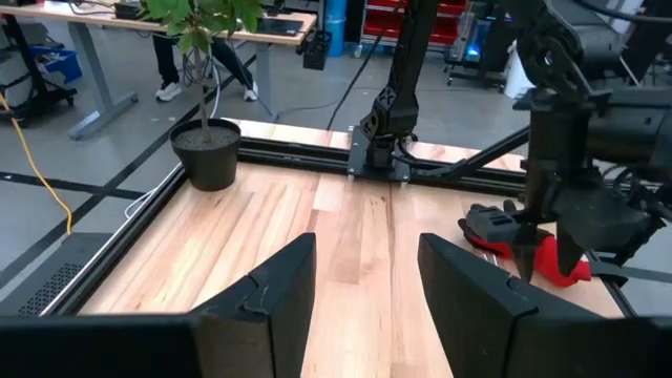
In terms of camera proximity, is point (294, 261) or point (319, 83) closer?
point (294, 261)

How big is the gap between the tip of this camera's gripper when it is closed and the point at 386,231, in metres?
0.477

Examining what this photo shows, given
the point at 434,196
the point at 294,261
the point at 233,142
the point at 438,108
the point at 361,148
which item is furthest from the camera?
the point at 438,108

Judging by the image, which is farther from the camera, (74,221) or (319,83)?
(319,83)

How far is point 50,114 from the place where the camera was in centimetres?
246.0

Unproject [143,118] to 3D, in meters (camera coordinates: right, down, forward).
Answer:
(-1.493, -0.565, 2.577)

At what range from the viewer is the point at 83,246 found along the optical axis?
0.700 m

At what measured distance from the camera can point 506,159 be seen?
805mm

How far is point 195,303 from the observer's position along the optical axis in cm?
43.9

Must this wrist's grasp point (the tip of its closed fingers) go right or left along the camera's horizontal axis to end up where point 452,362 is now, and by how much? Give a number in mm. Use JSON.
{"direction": "right", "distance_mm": 18}

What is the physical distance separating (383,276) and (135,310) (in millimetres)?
332

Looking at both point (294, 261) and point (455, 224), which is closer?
point (294, 261)

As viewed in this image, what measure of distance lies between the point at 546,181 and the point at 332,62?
4.031 m

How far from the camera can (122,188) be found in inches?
74.63

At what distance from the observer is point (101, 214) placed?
5.654 feet

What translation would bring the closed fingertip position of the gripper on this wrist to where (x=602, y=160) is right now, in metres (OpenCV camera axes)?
(0.233, -0.049, 0.201)

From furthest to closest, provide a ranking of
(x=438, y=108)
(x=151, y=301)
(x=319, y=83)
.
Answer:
(x=319, y=83)
(x=438, y=108)
(x=151, y=301)

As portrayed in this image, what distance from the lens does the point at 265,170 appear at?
0.692 m

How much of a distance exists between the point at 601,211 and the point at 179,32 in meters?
0.539

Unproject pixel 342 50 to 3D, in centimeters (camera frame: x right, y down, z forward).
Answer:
(5.2, -181.0, 434.8)

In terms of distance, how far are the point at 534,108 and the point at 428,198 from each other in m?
0.334

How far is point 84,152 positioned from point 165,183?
2032mm

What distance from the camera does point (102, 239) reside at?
2.371ft

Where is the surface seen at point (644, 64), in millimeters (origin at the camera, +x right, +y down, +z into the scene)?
(465, -194, 513)

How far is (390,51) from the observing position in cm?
438.8

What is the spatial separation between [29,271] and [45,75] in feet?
5.997

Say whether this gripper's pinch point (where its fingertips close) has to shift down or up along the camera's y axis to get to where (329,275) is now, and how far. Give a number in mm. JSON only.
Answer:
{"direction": "down", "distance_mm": 102}
